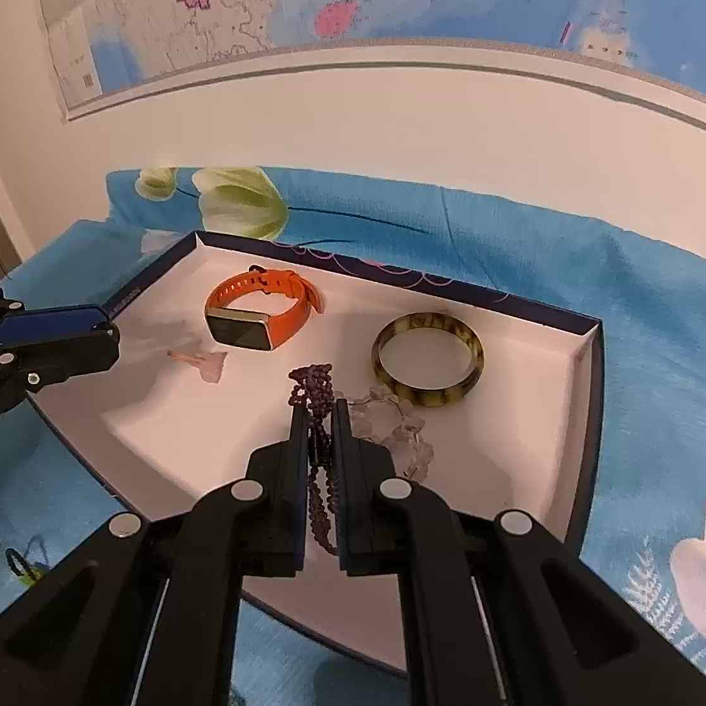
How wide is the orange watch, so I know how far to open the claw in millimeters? 67mm wide.
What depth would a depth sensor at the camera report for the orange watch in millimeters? I'd say 224mm.
